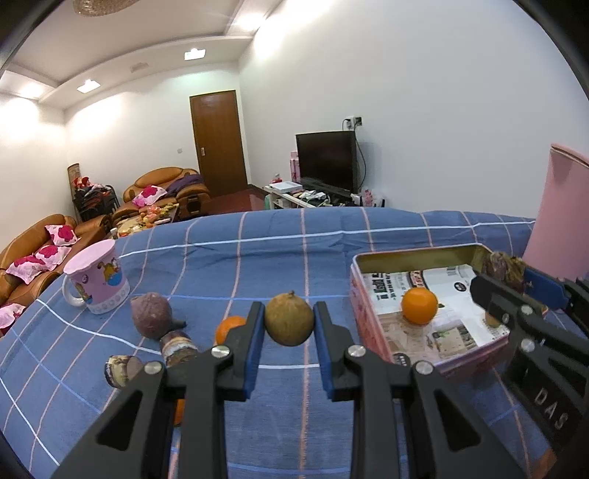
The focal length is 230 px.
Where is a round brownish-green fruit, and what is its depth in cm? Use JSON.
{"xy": [289, 316], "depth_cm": 10.6}
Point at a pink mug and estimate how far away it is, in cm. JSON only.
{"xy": [95, 272], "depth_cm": 22.4}
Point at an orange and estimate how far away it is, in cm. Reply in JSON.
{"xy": [418, 303], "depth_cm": 18.5}
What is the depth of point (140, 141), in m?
3.048
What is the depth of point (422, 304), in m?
0.182
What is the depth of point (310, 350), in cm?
18.8
